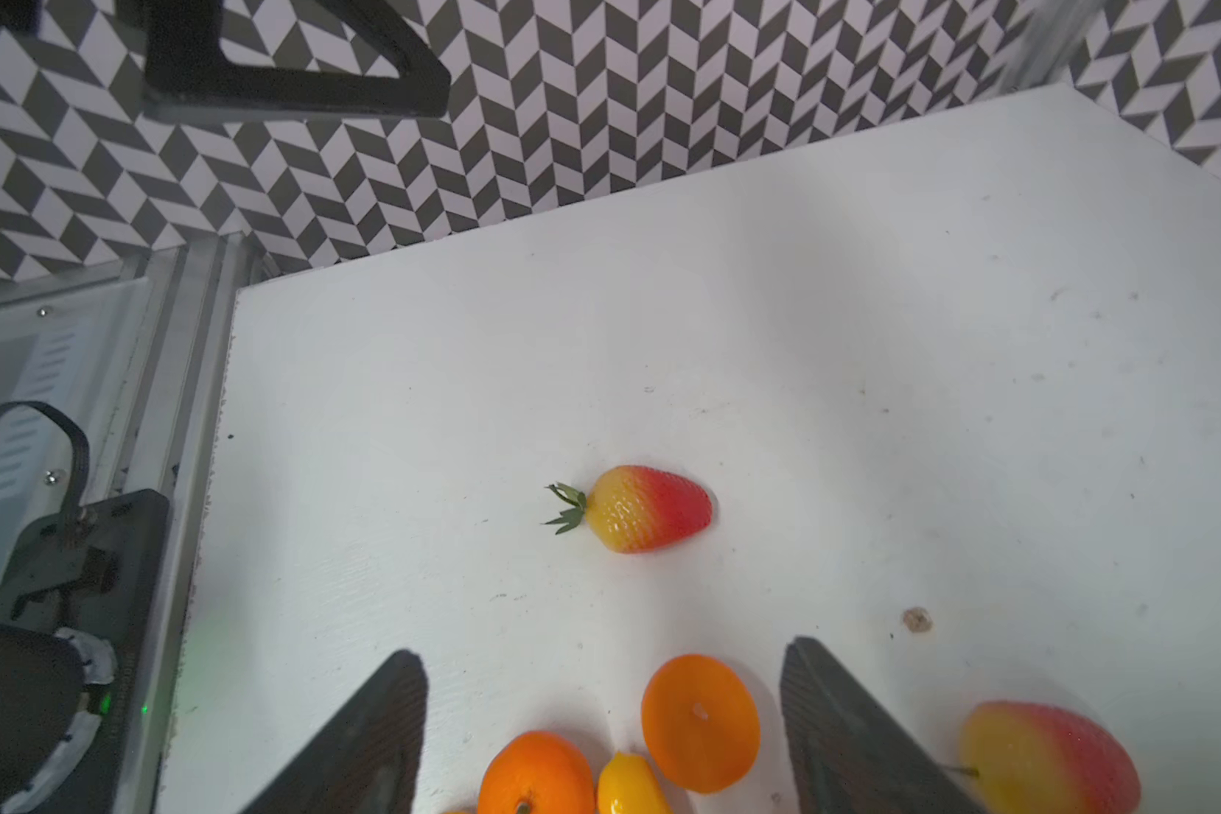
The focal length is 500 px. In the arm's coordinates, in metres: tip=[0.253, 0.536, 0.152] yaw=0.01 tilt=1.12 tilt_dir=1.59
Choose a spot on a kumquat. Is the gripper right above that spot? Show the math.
Kumquat: pixel (631, 792)
Going straight down, the gripper lands at: (570, 737)
Gap right in the picture ≈ 0.021 m
Gap up in the picture ≈ -0.015 m
Picture right, in the arm's axes = (cos(yaw), sin(yaw)) = (cos(0.01), sin(0.01)) = (1.000, 0.010)
Picture up, in the arm's axes = (-sin(yaw), cos(yaw)) = (-0.010, 1.000)
Move = gap right * picture right + gap up * picture up = 0.021 * (1.000, 0.010) + (-0.015) * (-0.010, 1.000) = (0.021, -0.015) m
Target = tip + move = (0.253, 0.536) + (0.021, -0.015) = (0.274, 0.521) m
Length of the move = sqrt(0.021^2 + (-0.015)^2) = 0.026 m
Lined up (within 0.02 m)? 0.026 >= 0.02, so no
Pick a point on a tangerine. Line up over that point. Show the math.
Tangerine: pixel (700, 723)
Going straight down, the gripper lands at: (570, 737)
Gap right in the picture ≈ 0.050 m
Gap up in the picture ≈ 0.004 m
Picture right, in the arm's axes = (cos(yaw), sin(yaw)) = (cos(0.01), sin(0.01)) = (1.000, 0.010)
Picture up, in the arm's axes = (-sin(yaw), cos(yaw)) = (-0.010, 1.000)
Move = gap right * picture right + gap up * picture up = 0.050 * (1.000, 0.010) + 0.004 * (-0.010, 1.000) = (0.050, 0.005) m
Target = tip + move = (0.253, 0.536) + (0.050, 0.005) = (0.303, 0.541) m
Length of the move = sqrt(0.050^2 + 0.005^2) = 0.050 m
Already lined up (within 0.02 m)? 0.050 >= 0.02, so no
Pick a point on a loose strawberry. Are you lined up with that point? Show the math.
Loose strawberry: pixel (646, 508)
Going straight down, the gripper lands at: (570, 737)
Gap right in the picture ≈ 0.038 m
Gap up in the picture ≈ 0.085 m
Picture right, in the arm's axes = (cos(yaw), sin(yaw)) = (cos(0.01), sin(0.01)) = (1.000, 0.010)
Picture up, in the arm's axes = (-sin(yaw), cos(yaw)) = (-0.010, 1.000)
Move = gap right * picture right + gap up * picture up = 0.038 * (1.000, 0.010) + 0.085 * (-0.010, 1.000) = (0.037, 0.085) m
Target = tip + move = (0.253, 0.536) + (0.037, 0.085) = (0.290, 0.621) m
Length of the move = sqrt(0.037^2 + 0.085^2) = 0.093 m
Lined up (within 0.02 m)? 0.093 >= 0.02, so no
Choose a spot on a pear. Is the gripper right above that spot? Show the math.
Pear: pixel (1048, 761)
Going straight down, the gripper lands at: (570, 737)
Gap right in the picture ≈ 0.166 m
Gap up in the picture ≈ -0.008 m
Picture right, in the arm's axes = (cos(yaw), sin(yaw)) = (cos(0.01), sin(0.01)) = (1.000, 0.010)
Picture up, in the arm's axes = (-sin(yaw), cos(yaw)) = (-0.010, 1.000)
Move = gap right * picture right + gap up * picture up = 0.166 * (1.000, 0.010) + (-0.008) * (-0.010, 1.000) = (0.166, -0.006) m
Target = tip + move = (0.253, 0.536) + (0.166, -0.006) = (0.419, 0.530) m
Length of the move = sqrt(0.166^2 + (-0.006)^2) = 0.166 m
Lined up (within 0.02 m)? 0.166 >= 0.02, so no
